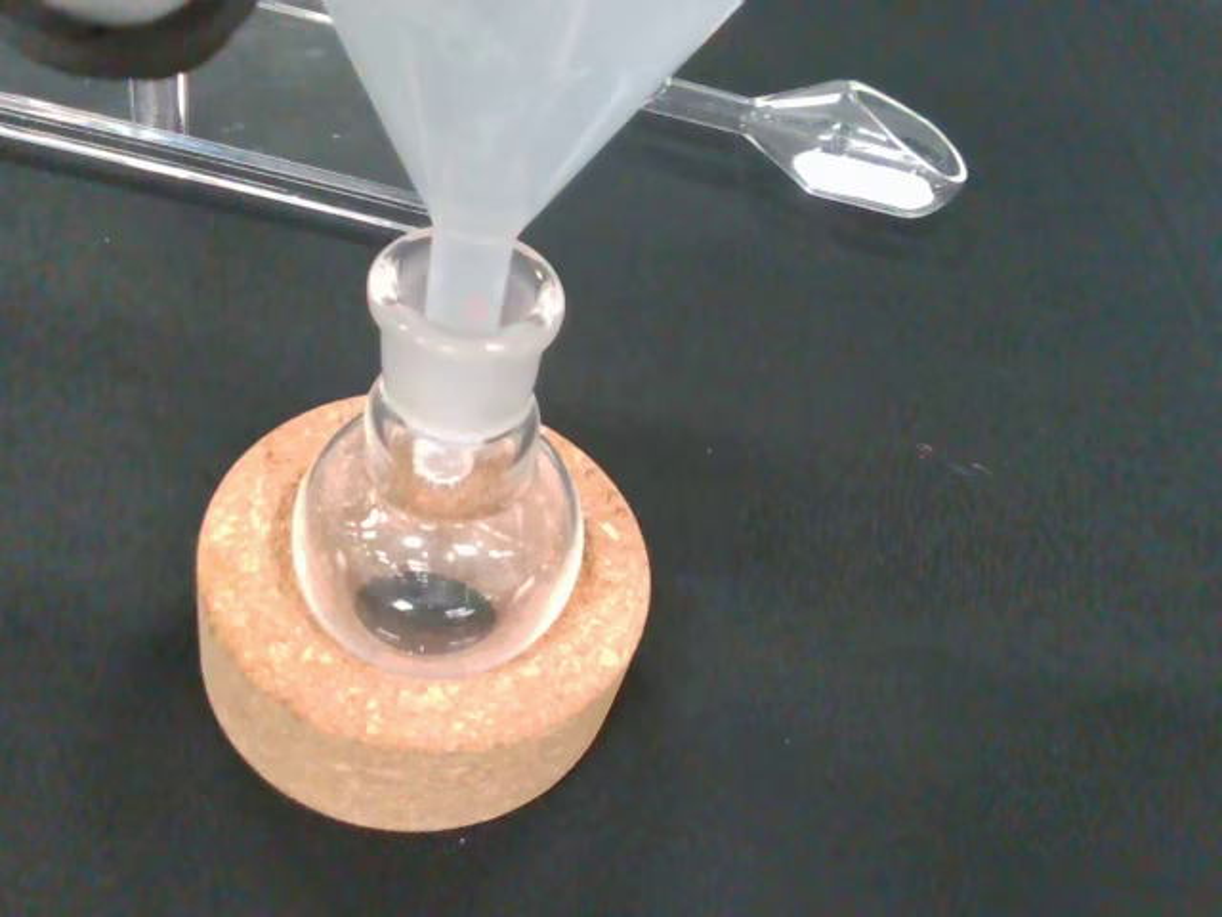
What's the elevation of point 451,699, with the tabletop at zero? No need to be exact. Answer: 3cm.
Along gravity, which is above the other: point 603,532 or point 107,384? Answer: Point 603,532.
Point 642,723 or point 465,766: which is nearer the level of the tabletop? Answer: Point 642,723.
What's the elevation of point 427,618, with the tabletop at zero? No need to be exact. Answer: 4cm.
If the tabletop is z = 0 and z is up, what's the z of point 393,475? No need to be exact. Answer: 6cm.
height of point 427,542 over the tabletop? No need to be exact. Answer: 5cm.
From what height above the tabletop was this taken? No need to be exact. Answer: 20cm.
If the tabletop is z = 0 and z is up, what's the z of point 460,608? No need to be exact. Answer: 4cm.
